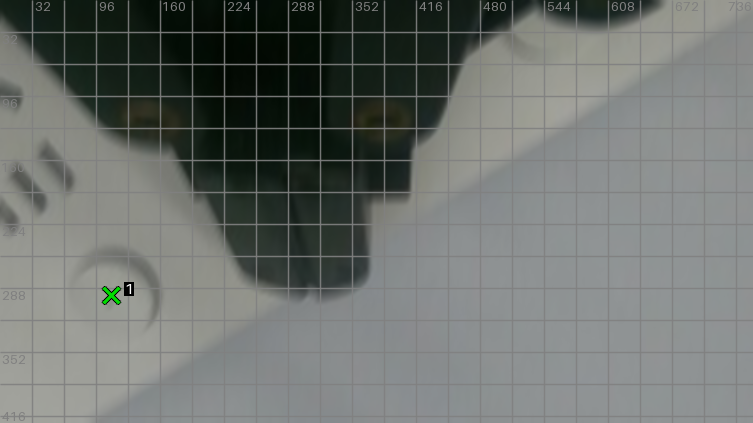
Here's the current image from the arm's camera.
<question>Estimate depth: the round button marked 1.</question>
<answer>Roughly 4.6 in</answer>
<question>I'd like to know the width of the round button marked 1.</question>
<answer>Roughly 0.6 in</answer>
